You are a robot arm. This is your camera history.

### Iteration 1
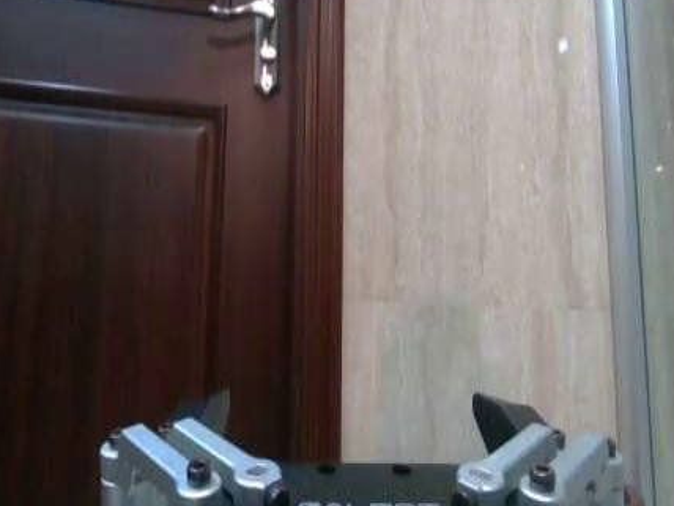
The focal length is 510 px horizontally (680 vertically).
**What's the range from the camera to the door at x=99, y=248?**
Approx. 84.2 centimeters


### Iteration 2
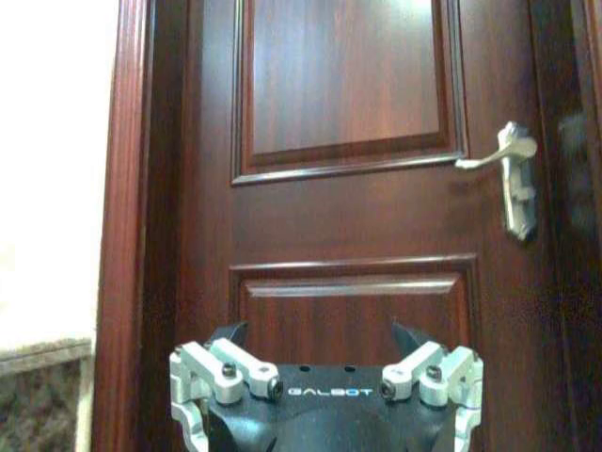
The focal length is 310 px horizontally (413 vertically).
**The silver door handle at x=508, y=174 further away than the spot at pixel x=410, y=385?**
Yep


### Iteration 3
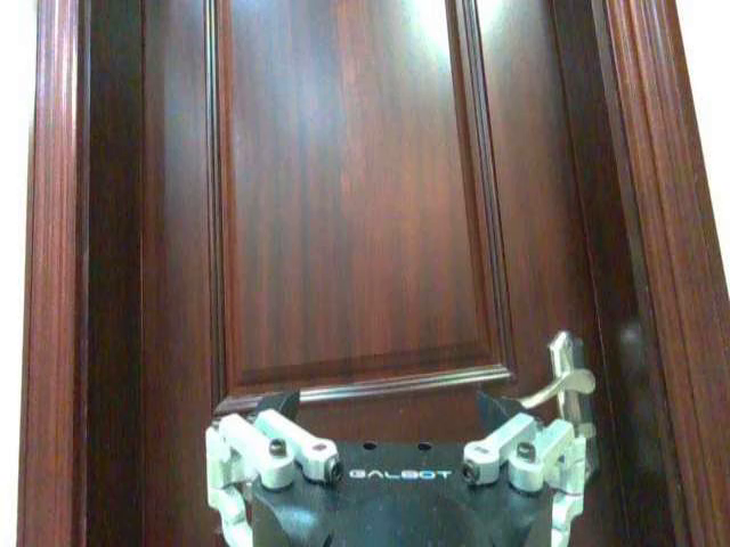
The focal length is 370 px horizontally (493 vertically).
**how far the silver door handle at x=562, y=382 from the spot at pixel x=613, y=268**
Approx. 12.5 centimeters

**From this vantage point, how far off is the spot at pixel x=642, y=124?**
Approx. 42.7 centimeters

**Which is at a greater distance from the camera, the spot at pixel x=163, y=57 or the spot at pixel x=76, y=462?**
The spot at pixel x=163, y=57

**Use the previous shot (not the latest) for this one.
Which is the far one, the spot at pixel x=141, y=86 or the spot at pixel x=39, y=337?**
The spot at pixel x=141, y=86

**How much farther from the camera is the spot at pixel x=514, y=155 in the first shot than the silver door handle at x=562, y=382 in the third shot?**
44.2 centimeters

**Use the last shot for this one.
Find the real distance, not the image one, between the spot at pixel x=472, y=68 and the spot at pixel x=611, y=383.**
Approx. 38.8 centimeters

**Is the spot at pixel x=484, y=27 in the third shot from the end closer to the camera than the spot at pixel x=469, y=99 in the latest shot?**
Nope

